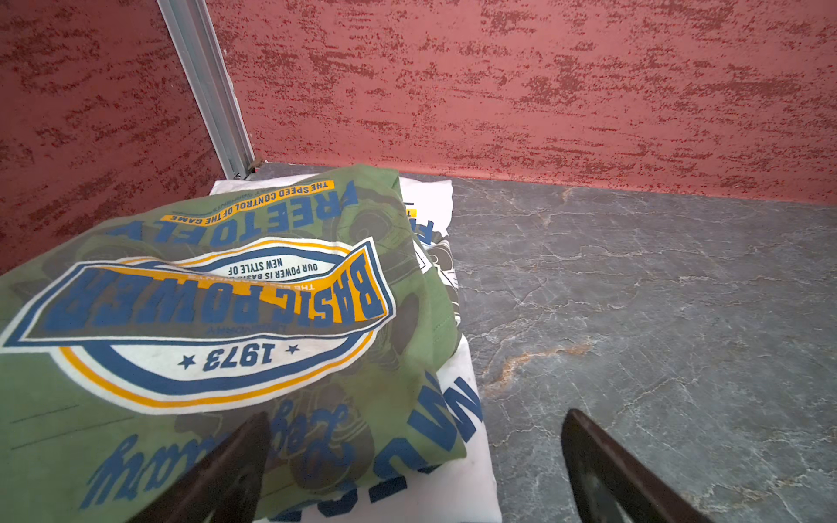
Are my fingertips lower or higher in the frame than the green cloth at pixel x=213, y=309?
Lower.

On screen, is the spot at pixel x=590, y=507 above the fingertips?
No.

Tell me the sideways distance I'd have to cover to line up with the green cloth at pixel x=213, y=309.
11.5 cm to the left.

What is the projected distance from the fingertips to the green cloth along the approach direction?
7.9 cm.

